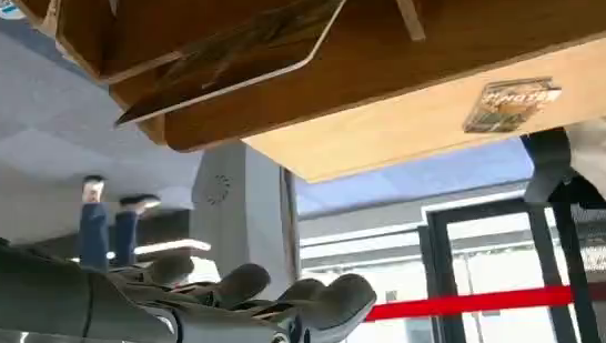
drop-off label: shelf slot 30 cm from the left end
### Q: distance between the surface at (107, 23) and the surface at (183, 223)? Round it.
3.0 m

### What's the z-distance of the surface at (597, 301) from the camera? Round it.
1.1 m

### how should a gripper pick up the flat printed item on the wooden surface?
grip it gently by its edges so it doesn't bend or get scratched.

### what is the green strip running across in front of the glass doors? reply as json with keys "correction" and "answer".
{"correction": "the strip is red, not green", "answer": "a long red band stretched across near the glass doors"}

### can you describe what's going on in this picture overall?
a dark robotic hand reaches in from the lower left, near wooden furniture with a flat printed item on its pale surface. the view looks tilted or upside down, with someone's legs and shoes on the left and bright glass doors or windows on the right.

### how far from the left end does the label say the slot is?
the label says the slot is 30 cm from the left end.

### What is the distance between the camera and the surface at (400, 222)? Round it.
3.3 m

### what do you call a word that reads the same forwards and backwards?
a palindrome

